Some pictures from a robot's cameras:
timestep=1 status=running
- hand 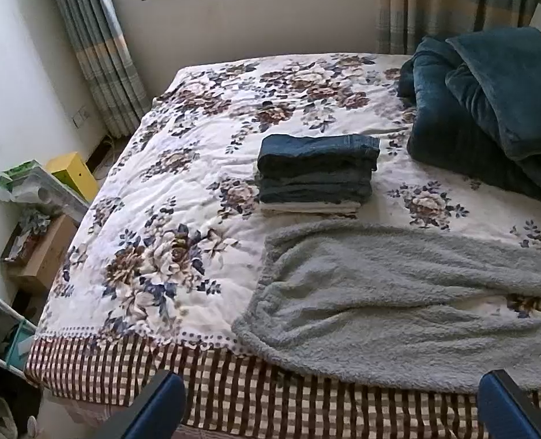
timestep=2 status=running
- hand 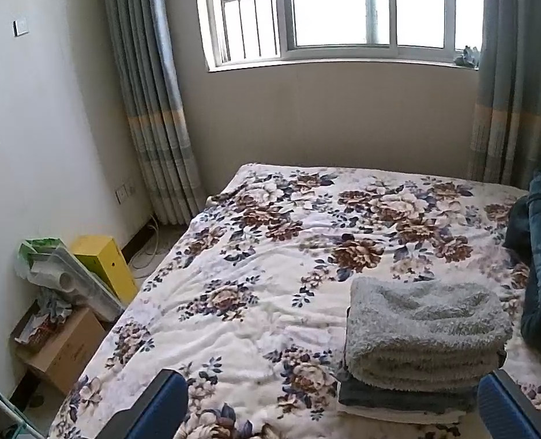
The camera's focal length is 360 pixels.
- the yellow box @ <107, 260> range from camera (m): 1.64
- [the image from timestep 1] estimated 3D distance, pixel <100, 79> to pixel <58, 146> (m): 0.51
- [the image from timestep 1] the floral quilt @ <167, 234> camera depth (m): 1.05
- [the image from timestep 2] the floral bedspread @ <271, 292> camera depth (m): 1.01
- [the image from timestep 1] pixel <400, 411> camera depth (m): 0.60
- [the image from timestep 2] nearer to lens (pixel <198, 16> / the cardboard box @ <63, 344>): cardboard box @ <63, 344>
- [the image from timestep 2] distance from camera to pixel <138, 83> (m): 1.78
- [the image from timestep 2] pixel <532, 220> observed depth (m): 0.85
